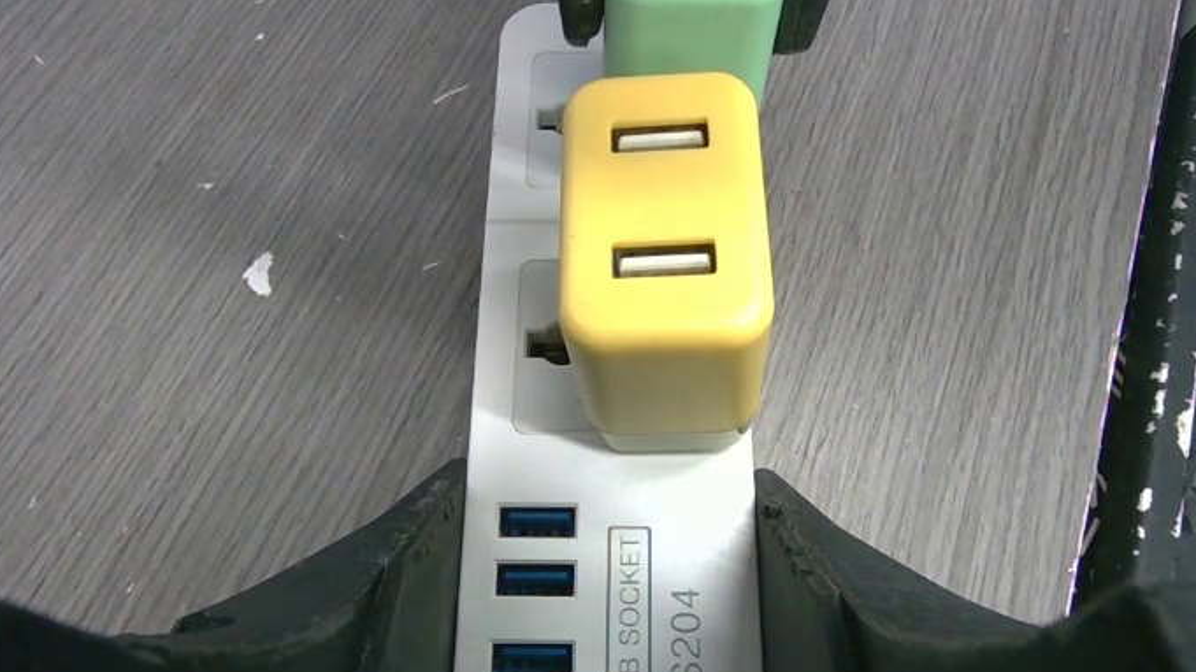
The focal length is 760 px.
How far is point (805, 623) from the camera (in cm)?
9.5
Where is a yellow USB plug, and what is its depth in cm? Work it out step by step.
Location: (664, 244)
Edge pixels: (561, 261), (770, 261)
Apparent span = 770 - 561 = 209 px
True span ≈ 2.5 cm
Depth = focal length * true span / apparent span = 760 * 2.5 / 209 = 9.1 cm
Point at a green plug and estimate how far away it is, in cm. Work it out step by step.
Location: (689, 16)
Edge pixels: (604, 6), (774, 36)
Apparent span = sqrt((774 - 604)^2 + (36 - 6)^2) = 173 px
True span ≈ 2.5 cm
Depth = focal length * true span / apparent span = 760 * 2.5 / 173 = 11.0 cm
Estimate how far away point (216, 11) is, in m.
0.191
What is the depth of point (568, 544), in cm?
12.3
